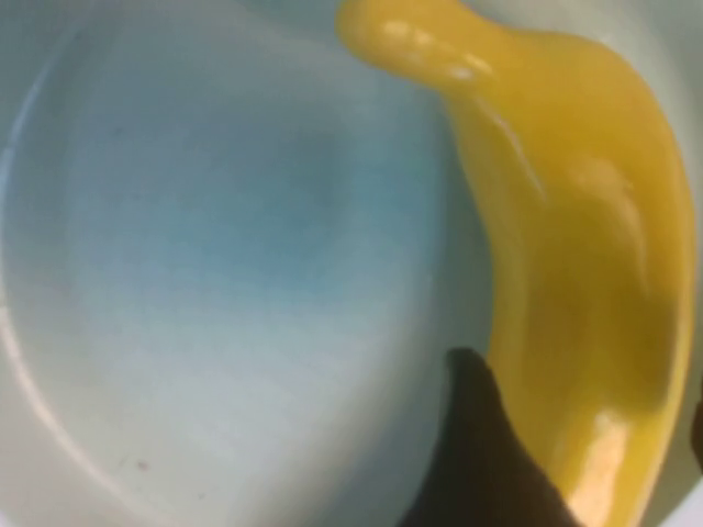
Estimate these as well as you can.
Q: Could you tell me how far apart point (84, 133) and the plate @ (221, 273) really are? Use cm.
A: 4.3 centimetres.
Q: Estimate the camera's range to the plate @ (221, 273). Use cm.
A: 16.2 centimetres.
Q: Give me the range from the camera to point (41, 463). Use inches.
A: 6.3 inches.
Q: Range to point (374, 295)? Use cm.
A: 16.9 centimetres.
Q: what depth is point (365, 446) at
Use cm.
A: 18.3 centimetres.
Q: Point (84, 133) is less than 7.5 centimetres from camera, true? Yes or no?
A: No.
